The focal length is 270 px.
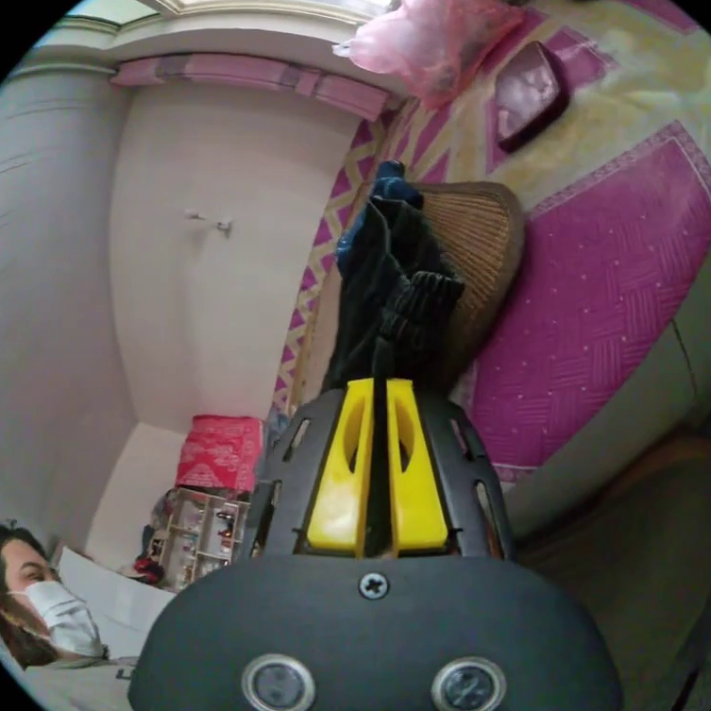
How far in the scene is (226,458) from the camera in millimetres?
2705

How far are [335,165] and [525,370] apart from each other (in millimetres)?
2109

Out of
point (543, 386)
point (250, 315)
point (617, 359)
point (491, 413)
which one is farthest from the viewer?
point (250, 315)

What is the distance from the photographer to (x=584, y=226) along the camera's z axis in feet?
0.384

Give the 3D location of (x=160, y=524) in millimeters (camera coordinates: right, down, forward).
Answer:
(-2163, 1732, 2109)

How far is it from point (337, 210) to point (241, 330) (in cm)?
137.6

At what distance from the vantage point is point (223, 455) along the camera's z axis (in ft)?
8.936

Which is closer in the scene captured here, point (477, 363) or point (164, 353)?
point (477, 363)

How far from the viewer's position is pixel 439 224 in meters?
0.307

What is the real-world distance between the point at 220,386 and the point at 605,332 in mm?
3182

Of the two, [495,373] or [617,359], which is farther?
[495,373]

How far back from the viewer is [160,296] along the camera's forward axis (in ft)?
7.028

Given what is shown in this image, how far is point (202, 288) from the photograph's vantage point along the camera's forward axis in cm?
216.3

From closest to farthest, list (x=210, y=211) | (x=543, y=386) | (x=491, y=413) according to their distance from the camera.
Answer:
(x=543, y=386) < (x=491, y=413) < (x=210, y=211)

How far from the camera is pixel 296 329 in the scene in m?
2.444

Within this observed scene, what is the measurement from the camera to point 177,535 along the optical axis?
7.125 feet

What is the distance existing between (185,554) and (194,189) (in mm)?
3434

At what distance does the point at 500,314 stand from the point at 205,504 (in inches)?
133.72

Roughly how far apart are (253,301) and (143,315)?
3.942 feet

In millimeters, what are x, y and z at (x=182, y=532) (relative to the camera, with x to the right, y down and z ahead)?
(-1967, 1862, 2218)

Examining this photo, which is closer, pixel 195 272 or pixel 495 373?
pixel 495 373

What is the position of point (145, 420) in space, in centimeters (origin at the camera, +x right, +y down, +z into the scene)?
(-292.5, 81.5, 302.6)

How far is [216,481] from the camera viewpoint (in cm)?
250.7
